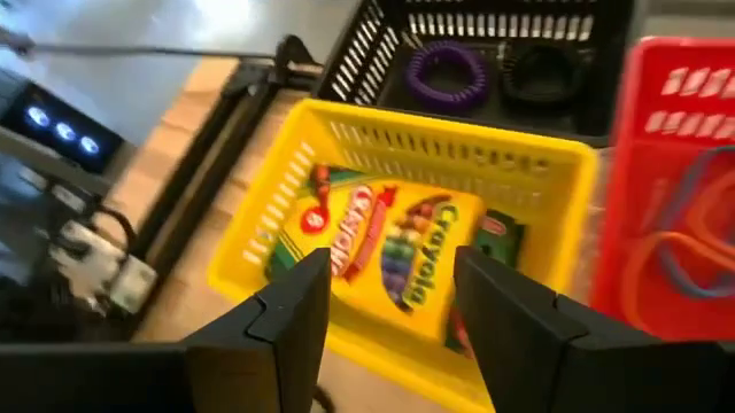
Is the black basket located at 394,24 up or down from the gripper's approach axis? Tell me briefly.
It's up in the gripper's frame.

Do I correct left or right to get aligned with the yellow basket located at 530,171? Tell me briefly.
Should be right.

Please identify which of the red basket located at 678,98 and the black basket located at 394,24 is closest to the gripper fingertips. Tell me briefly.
The nearer one: the red basket.

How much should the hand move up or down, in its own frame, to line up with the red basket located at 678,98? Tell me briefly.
Shift 4.2 centimetres up.

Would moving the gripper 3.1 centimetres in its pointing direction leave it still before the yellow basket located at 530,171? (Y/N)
Y

